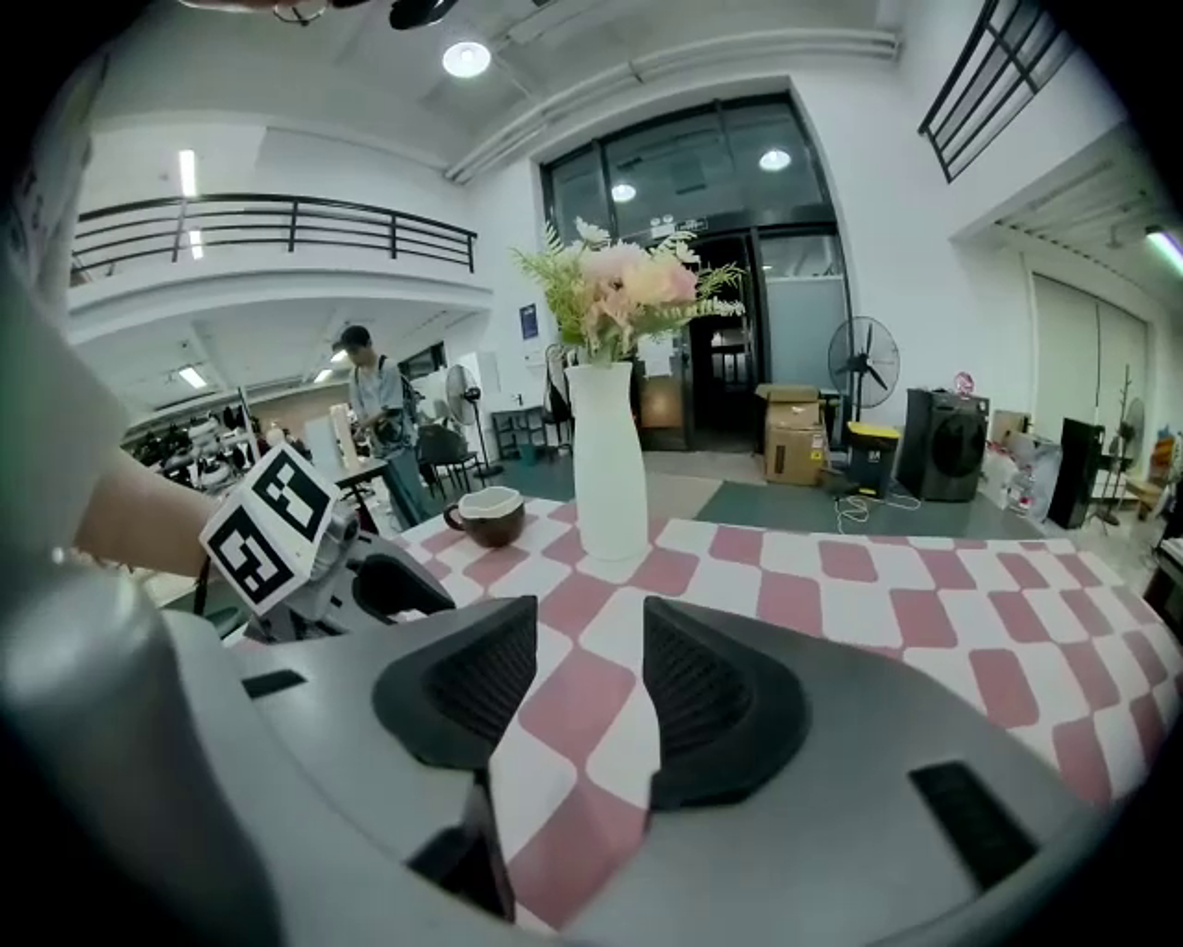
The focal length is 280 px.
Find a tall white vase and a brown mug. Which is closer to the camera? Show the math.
Tall white vase: at (610, 468), depth ≈ 31.1 cm
Brown mug: at (490, 515), depth ≈ 36.9 cm
Depths: 31.1 < 36.9
Closer to the camera: tall white vase
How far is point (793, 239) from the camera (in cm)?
206.1
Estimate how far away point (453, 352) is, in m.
4.40
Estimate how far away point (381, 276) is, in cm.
235.2
